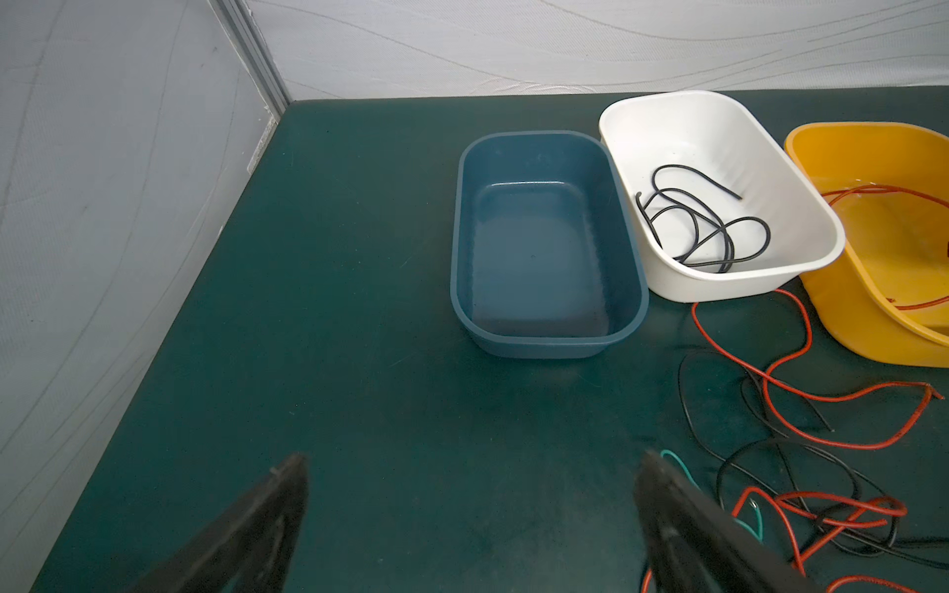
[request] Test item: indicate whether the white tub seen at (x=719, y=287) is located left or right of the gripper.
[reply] right
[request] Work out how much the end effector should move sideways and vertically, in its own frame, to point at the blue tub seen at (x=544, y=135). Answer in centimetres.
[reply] 9.3 centimeters to the right, 6.2 centimeters up
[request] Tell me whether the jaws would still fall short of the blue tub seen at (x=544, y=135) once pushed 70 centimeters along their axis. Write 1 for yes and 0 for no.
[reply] 0
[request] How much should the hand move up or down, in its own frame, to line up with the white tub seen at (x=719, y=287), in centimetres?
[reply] 4.5 centimeters down
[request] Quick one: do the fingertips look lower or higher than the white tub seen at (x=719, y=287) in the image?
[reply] lower
